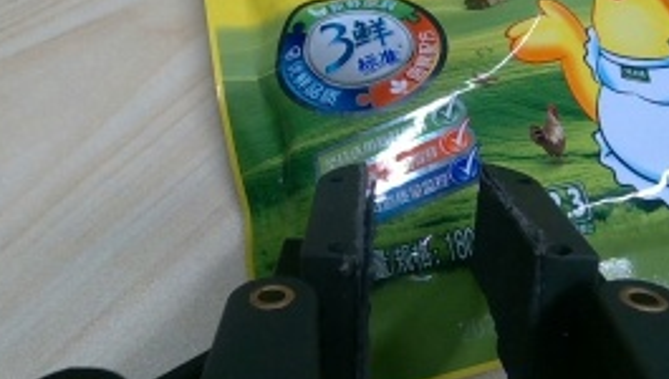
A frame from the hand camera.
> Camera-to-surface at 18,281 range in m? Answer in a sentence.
That's 0.122 m.
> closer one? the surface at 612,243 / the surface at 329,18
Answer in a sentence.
The surface at 612,243 is closest.
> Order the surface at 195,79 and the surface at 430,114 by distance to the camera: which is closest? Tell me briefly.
Should be the surface at 430,114.
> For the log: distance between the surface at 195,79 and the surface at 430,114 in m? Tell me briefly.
Best guess: 0.066 m.
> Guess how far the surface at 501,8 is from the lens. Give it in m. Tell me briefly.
0.134 m.
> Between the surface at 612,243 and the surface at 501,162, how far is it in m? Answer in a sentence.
I get 0.028 m.
